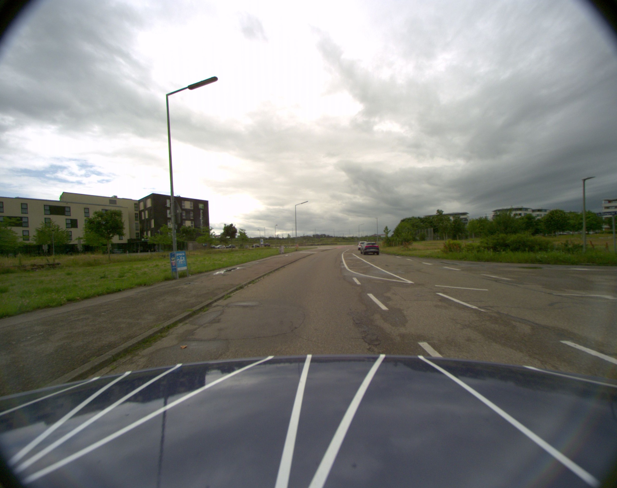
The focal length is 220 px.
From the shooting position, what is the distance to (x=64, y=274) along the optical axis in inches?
535

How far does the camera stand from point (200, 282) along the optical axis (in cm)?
964

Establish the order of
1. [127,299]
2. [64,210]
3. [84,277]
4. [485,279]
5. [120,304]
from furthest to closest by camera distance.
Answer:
[64,210]
[84,277]
[485,279]
[127,299]
[120,304]

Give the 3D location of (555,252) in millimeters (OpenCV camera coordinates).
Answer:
(16100, 389, 14202)

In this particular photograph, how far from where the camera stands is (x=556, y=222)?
54.4 metres

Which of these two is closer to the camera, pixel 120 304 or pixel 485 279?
pixel 120 304

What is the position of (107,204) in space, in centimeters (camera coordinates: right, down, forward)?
(-5715, -1198, 6135)

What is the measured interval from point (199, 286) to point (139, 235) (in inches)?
3005

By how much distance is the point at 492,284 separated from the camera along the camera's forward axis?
27.1 feet

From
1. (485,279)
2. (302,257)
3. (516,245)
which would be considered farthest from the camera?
(302,257)

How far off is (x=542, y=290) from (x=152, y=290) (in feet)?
44.0

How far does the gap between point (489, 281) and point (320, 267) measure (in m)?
8.64

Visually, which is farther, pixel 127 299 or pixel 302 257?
pixel 302 257

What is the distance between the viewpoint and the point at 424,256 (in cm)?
2057

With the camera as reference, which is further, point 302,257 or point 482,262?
point 302,257

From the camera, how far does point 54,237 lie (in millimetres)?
41833

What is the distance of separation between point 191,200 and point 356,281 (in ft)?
234

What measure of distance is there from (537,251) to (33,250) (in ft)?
281

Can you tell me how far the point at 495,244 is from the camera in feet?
56.2

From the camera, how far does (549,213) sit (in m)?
55.5

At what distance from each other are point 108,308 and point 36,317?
4.20ft

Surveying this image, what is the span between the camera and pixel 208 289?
799 cm

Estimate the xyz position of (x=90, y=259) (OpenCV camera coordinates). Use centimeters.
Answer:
(-2358, 137, 2333)
